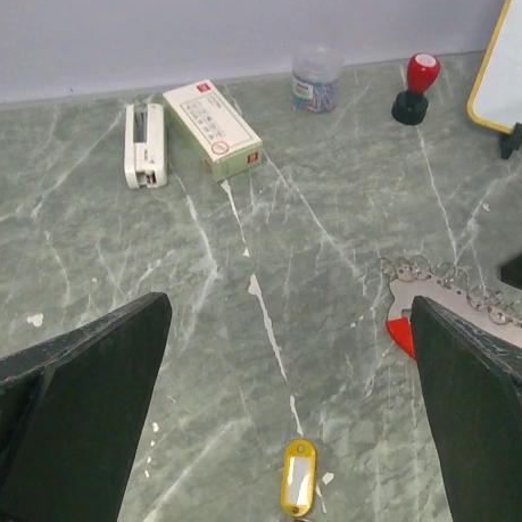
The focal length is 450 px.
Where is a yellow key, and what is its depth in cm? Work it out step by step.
Location: (299, 470)
Edge pixels: (282, 477), (314, 480)
Apparent size = sqrt((314 - 282)^2 + (480 - 477)^2) = 32 px
True size ≈ 2.2 cm
Distance from the camera = focal length * true size / apparent size = 450 * 2.2 / 32 = 30.9 cm
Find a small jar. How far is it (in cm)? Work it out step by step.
Location: (316, 64)
Edge pixels: (317, 47), (317, 112)
Apparent size = 112 - 47 = 65 px
True size ≈ 7.2 cm
Distance from the camera = focal length * true size / apparent size = 450 * 7.2 / 65 = 49.8 cm
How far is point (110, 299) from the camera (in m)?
0.374
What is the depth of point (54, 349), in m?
0.096
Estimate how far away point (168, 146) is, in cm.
48.0
